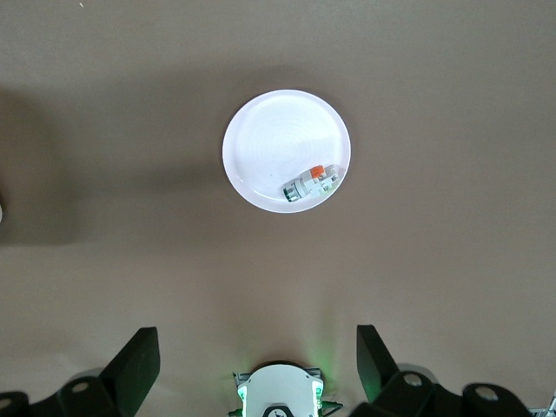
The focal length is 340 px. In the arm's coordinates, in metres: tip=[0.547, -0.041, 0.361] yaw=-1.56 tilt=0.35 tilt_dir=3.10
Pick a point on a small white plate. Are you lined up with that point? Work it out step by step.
Small white plate: pixel (287, 132)
Where the gripper would land: (274, 137)
Offset right in the image ≈ 0.019 m
Offset up in the image ≈ 0.007 m
Image right, in the arm's axes = (cos(yaw), sin(yaw)) = (cos(-1.56), sin(-1.56)) = (0.011, -1.000)
Image up, in the arm's axes = (-sin(yaw), cos(yaw)) = (1.000, 0.011)
Move = offset right × image right + offset up × image up = 0.019 × (0.011, -1.000) + 0.007 × (1.000, 0.011) = (0.007, -0.019) m
Target = tip + move = (0.547, -0.041) + (0.007, -0.019) = (0.554, -0.060) m
Distance to move = √(0.007² + (-0.019)²) = 0.02025 m
Lined up (within 0.02 m)? 0.02025 ≥ 0.02, so no
